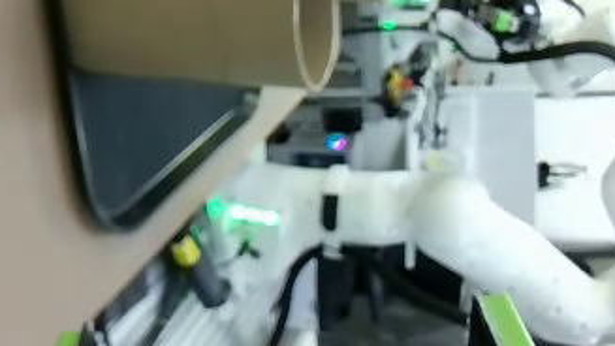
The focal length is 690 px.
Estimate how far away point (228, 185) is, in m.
1.030
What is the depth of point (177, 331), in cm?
89.1
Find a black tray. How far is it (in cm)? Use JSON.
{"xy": [140, 134], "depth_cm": 51.8}
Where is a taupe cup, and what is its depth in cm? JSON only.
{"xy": [243, 17], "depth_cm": 36.4}
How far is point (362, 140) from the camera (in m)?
2.607
